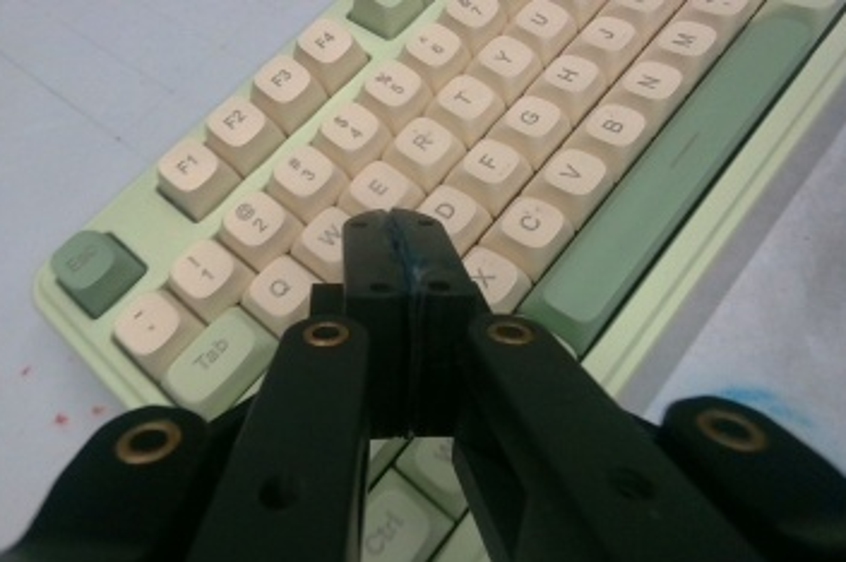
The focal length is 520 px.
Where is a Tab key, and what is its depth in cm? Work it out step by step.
Position in the image: (217, 359)
Edges: (195, 339), (243, 387)
Span in the image = √((243 − 195)² + (387 − 339)²) = 68 px
True span ≈ 1.7 cm
Distance = focal length × true span / span in the image = 520 × 1.7 / 68 = 13.0 cm
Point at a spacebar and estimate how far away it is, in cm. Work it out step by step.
Position in the image: (678, 169)
Edges: (657, 137), (712, 180)
Span in the image = √((712 − 657)² + (180 − 137)²) = 70 px
True span ≈ 1.8 cm
Distance = focal length × true span / span in the image = 520 × 1.8 / 70 = 13.4 cm
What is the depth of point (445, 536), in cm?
11.0
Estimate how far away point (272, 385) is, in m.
0.07
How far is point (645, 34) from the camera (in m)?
0.15
